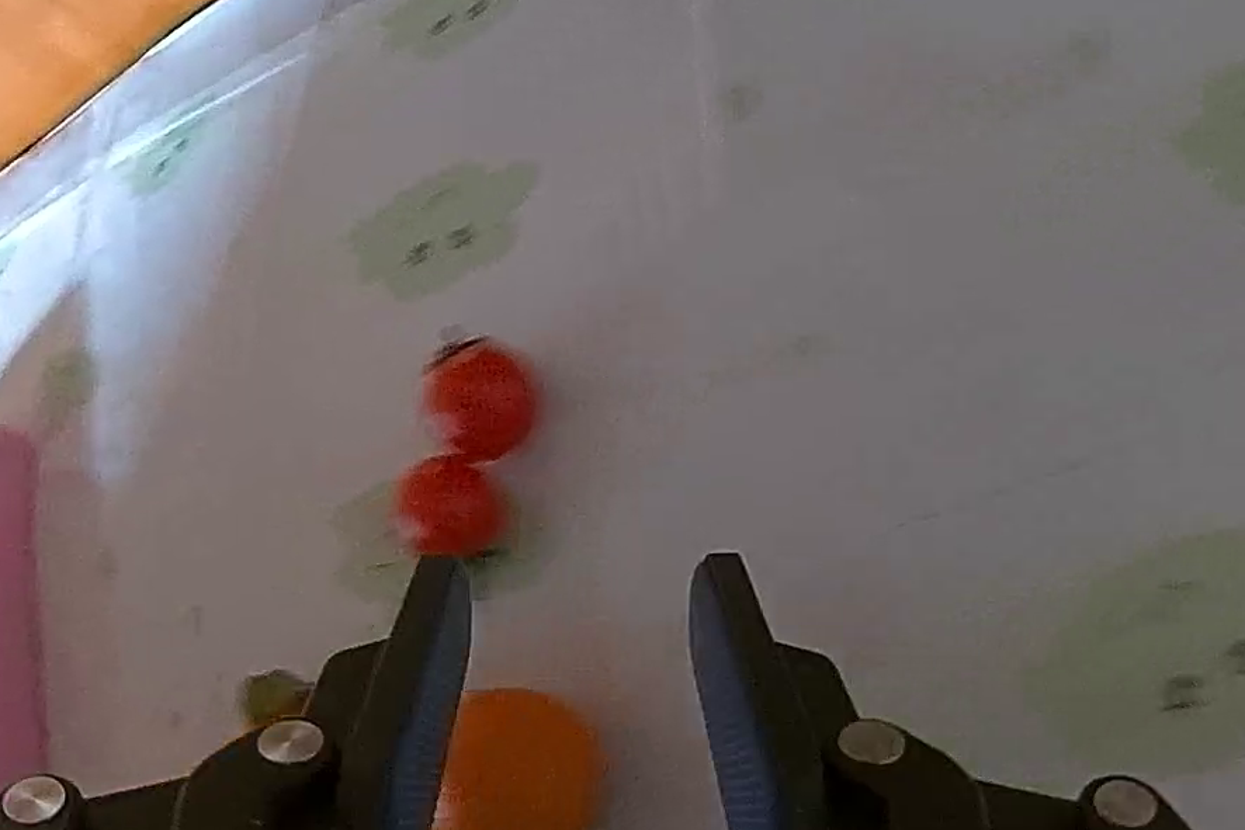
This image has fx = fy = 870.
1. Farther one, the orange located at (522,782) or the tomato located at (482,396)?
The tomato.
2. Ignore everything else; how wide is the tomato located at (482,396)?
2.8 cm.
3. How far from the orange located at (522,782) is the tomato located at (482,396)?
9.2 cm.
